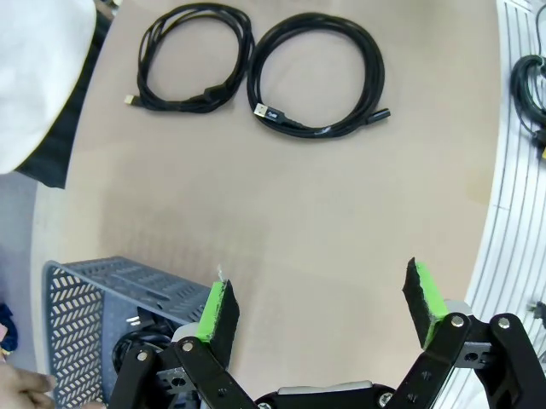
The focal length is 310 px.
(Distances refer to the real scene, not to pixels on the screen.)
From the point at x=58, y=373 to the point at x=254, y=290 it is 30.5 centimetres.
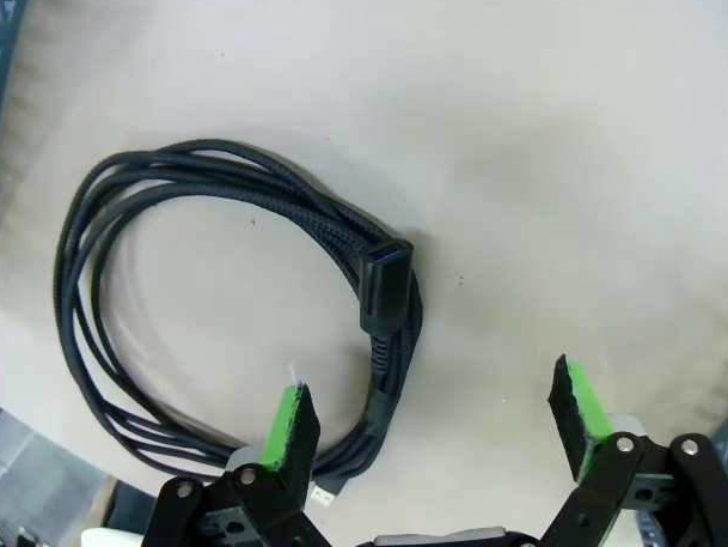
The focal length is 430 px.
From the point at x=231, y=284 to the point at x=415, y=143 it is 9.2 centimetres.
